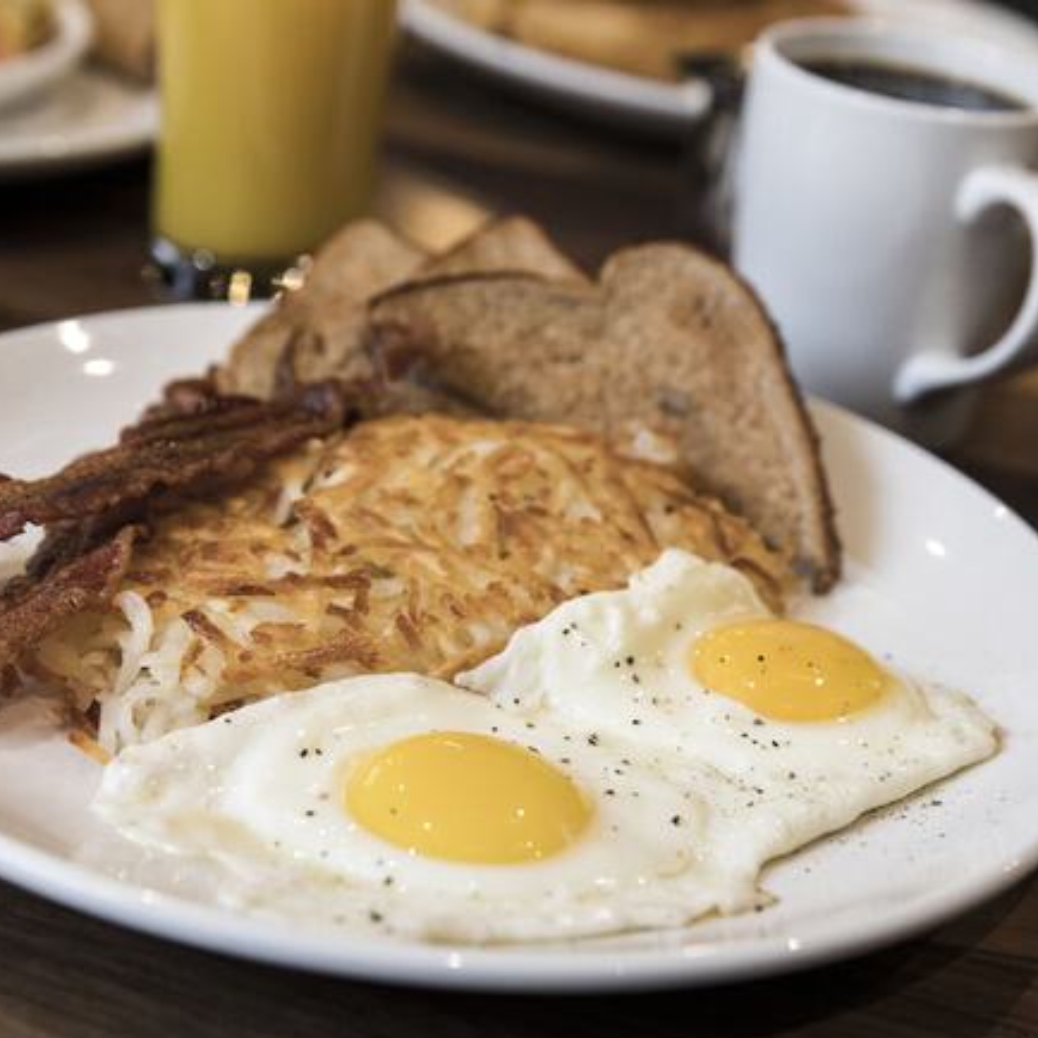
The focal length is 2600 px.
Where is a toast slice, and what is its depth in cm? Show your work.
Position in the image: (632, 374)
Edge pixels: (403, 283), (819, 460)
Span in the image = sqrt((819 - 403)^2 + (460 - 283)^2) = 452 px
True span: about 10.5 cm
Depth = focal length * true span / span in the image = 2600 * 10.5 / 452 = 60.4 cm
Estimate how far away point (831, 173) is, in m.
0.65
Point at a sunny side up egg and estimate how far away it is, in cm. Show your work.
Position in the image: (553, 773)
Edge pixels: (101, 816), (977, 709)
Span in the image = sqrt((977 - 101)^2 + (816 - 709)^2) = 883 px
True span: about 15.8 cm
Depth = focal length * true span / span in the image = 2600 * 15.8 / 883 = 46.5 cm
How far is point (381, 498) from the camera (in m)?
0.53
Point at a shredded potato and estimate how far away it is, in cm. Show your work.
Position in the image: (379, 568)
Edge pixels: (34, 668), (716, 503)
Span in the image = sqrt((716 - 34)^2 + (668 - 503)^2) = 702 px
True span: about 13.9 cm
Depth = focal length * true span / span in the image = 2600 * 13.9 / 702 = 51.5 cm
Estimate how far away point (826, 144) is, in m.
0.65
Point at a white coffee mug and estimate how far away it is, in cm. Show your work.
Position in the image: (907, 216)
Edge pixels: (835, 20), (969, 412)
Span in the image = sqrt((969 - 835)^2 + (412 - 20)^2) = 414 px
True span: about 10.4 cm
Depth = focal length * true span / span in the image = 2600 * 10.4 / 414 = 65.3 cm
